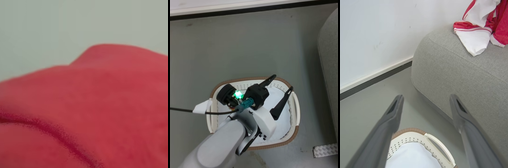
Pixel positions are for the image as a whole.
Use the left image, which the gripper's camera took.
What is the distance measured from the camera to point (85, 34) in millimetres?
432

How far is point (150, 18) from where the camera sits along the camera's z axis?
0.42 metres

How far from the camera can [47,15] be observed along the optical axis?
421 mm

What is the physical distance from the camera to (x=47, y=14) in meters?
0.42

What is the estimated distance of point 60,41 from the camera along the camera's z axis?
0.44 meters

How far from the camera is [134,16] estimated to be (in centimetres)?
42.3

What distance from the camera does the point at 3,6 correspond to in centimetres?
41.5
